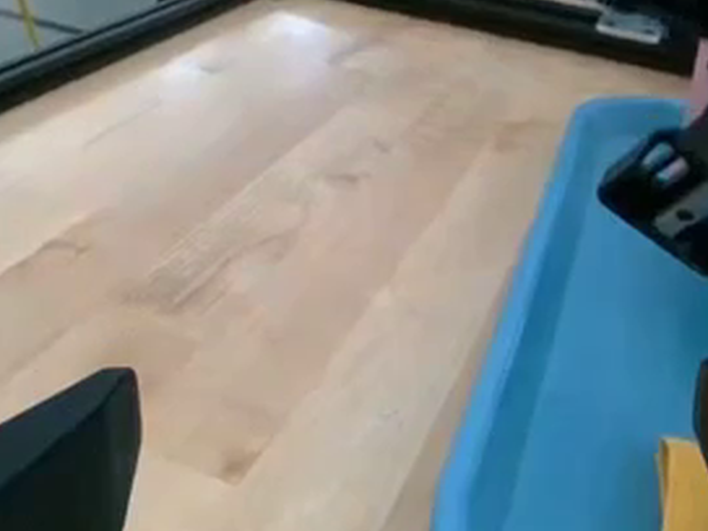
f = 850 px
Query: What is the depth value of the point at (x=495, y=165)?
A) 0.14 meters
B) 0.49 meters
C) 0.27 meters
D) 0.08 meters
Result: B) 0.49 meters
Query: camera to the point at (x=37, y=235) distance pls
A) 0.70 meters
B) 2.39 meters
C) 0.38 meters
D) 1.29 meters
Result: C) 0.38 meters
Query: Distance of the point at (x=469, y=508) from the lens?
A) 0.25 meters
B) 0.13 meters
Result: A) 0.25 meters
Query: Between the point at (x=53, y=412) and the point at (x=206, y=175), how far is it?
A) 0.21 meters
B) 0.36 meters
Result: B) 0.36 meters
Query: what depth is the point at (x=615, y=118) at
A) 0.14 meters
B) 0.27 meters
C) 0.53 meters
Result: C) 0.53 meters
